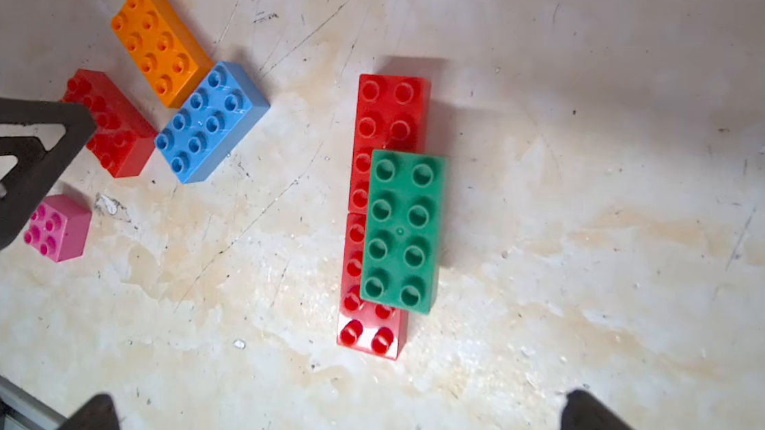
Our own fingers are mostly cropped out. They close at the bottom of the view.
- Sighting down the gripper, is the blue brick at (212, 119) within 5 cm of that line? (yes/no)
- No
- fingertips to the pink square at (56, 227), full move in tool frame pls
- Left by 18.5 cm / down by 8.2 cm / forward by 19.0 cm
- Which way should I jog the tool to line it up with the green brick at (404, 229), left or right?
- Right
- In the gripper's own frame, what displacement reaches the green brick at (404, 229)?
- Right by 3.0 cm / down by 2.5 cm / forward by 10.5 cm
